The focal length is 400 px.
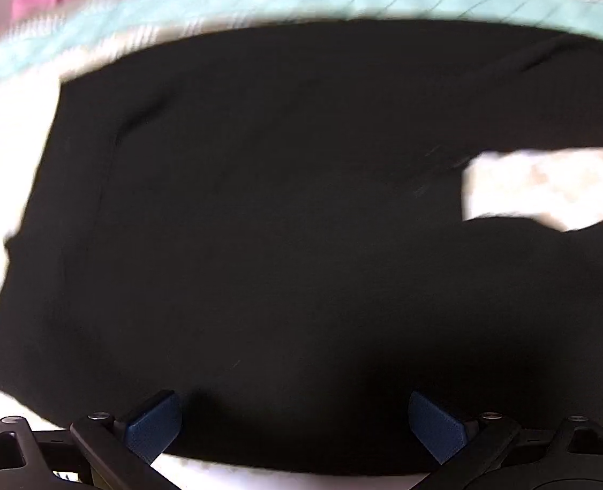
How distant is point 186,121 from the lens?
0.245 meters

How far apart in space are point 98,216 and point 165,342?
0.096 m

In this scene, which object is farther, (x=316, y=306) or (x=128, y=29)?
(x=128, y=29)

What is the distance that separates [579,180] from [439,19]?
0.169m

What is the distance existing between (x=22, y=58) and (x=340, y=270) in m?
0.412

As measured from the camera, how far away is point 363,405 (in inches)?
5.71

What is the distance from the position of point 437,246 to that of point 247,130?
0.443 feet

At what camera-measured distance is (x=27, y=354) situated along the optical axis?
0.571 ft

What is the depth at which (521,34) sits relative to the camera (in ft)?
0.845

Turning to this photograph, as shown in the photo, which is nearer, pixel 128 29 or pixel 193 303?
pixel 193 303

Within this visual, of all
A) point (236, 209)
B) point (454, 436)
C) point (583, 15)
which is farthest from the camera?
point (583, 15)

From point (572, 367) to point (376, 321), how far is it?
9.2 cm

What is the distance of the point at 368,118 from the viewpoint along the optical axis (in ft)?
0.769

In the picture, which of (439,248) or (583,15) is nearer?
(439,248)

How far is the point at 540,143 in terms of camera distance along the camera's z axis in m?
0.221

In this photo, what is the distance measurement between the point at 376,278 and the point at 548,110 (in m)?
0.190

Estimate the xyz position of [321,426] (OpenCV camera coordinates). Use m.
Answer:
(0.008, 0.070, 0.144)

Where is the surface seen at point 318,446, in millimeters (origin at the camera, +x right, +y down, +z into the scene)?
(7, 79, 142)

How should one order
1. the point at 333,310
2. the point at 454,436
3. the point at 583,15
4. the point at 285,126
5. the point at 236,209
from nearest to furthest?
the point at 454,436, the point at 333,310, the point at 236,209, the point at 285,126, the point at 583,15

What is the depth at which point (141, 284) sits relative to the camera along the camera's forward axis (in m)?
0.181

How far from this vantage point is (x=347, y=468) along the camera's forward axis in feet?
0.455

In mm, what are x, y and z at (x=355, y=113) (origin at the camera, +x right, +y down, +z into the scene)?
(33, -81, 236)

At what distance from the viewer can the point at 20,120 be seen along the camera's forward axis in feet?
0.914
